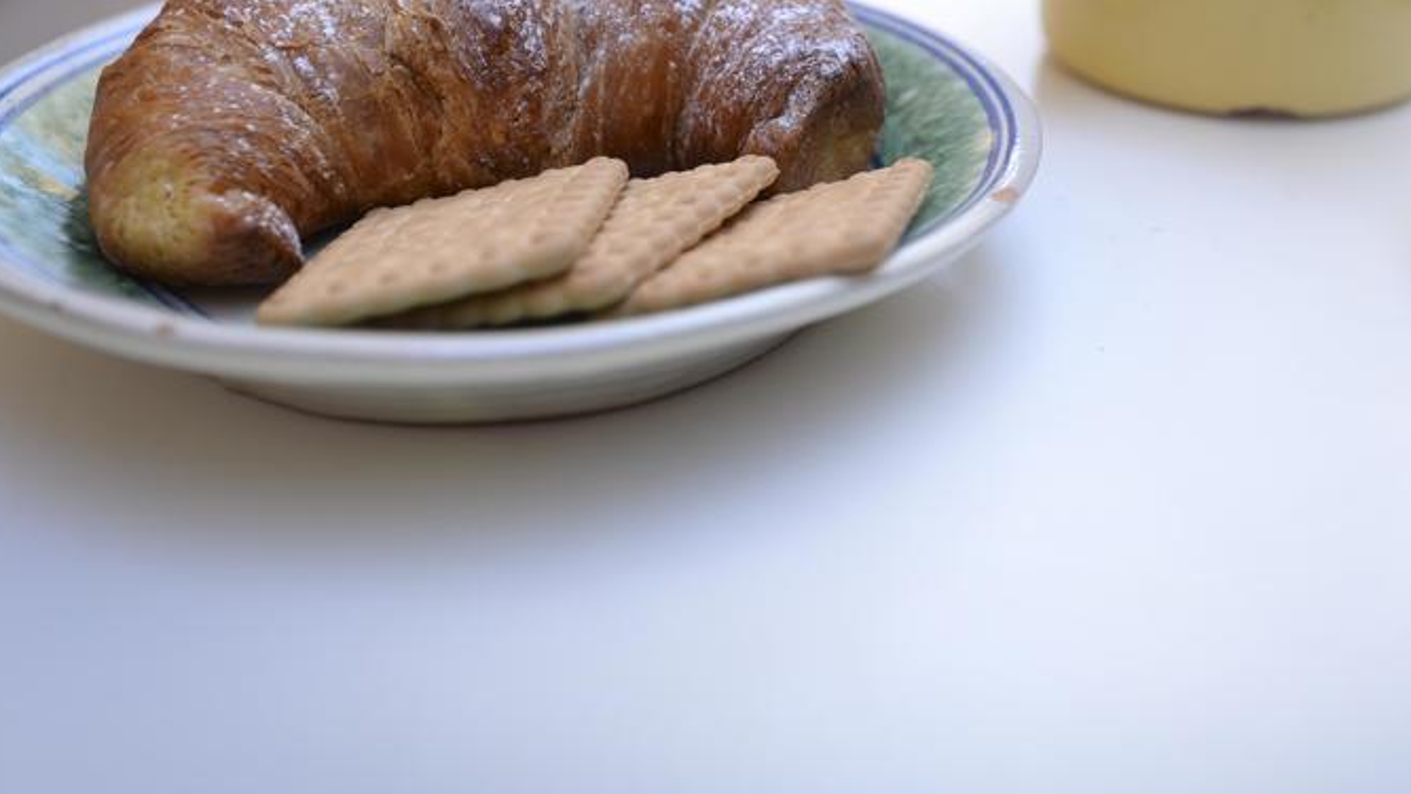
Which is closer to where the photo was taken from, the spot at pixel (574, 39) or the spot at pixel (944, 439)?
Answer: The spot at pixel (944, 439)
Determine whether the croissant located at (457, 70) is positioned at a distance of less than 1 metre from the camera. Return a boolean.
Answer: True
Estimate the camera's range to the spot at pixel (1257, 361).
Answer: 0.415 metres
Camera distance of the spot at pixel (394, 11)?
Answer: 0.442 metres
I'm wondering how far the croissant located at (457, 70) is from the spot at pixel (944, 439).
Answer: 0.129 metres
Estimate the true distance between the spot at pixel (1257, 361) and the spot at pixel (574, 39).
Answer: 0.155 metres
